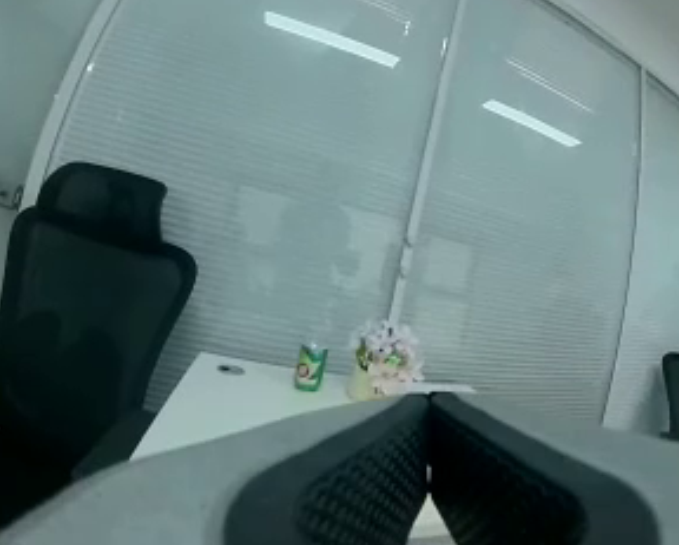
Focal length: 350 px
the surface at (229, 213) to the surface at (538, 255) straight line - 106 cm
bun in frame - NO
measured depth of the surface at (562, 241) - 120 cm
